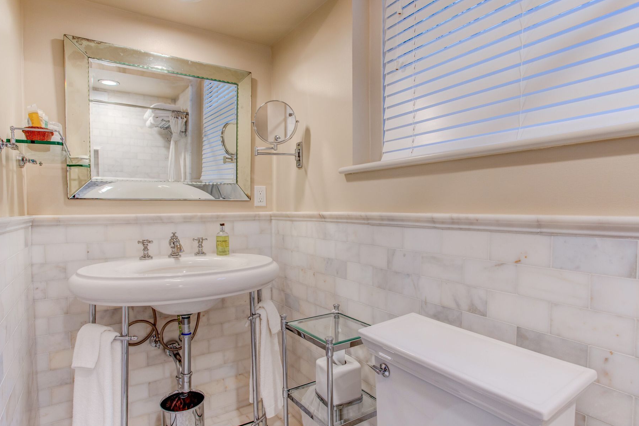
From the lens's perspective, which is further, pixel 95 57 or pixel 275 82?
pixel 275 82

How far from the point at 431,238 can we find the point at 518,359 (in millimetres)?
431

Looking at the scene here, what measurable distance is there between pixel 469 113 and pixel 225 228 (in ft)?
4.39

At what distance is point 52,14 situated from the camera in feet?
4.94

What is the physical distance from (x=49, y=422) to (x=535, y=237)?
2026mm

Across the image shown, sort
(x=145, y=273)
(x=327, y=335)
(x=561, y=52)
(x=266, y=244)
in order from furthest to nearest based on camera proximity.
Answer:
(x=266, y=244) → (x=145, y=273) → (x=327, y=335) → (x=561, y=52)

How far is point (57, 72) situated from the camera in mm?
1520

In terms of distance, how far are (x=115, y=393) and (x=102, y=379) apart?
72mm

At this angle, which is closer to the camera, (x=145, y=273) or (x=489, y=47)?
(x=489, y=47)

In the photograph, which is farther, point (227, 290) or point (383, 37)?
point (383, 37)

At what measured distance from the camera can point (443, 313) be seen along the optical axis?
1106 millimetres

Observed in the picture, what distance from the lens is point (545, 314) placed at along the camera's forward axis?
0.87 metres

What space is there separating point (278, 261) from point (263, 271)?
69 cm

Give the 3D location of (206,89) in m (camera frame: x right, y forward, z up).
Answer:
(-0.62, 1.87, 0.68)

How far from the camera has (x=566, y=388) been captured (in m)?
0.67

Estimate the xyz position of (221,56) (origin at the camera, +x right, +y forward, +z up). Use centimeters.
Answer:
(-56, 193, 89)

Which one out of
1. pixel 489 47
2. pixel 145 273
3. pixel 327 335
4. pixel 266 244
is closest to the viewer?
pixel 489 47

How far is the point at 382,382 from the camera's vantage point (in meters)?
0.94

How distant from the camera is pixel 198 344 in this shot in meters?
1.83

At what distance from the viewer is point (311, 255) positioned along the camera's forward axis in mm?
1731

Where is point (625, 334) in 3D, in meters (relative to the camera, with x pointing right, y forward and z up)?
(0.65, 0.75, -0.26)

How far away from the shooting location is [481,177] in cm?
102

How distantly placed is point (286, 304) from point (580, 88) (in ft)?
5.16
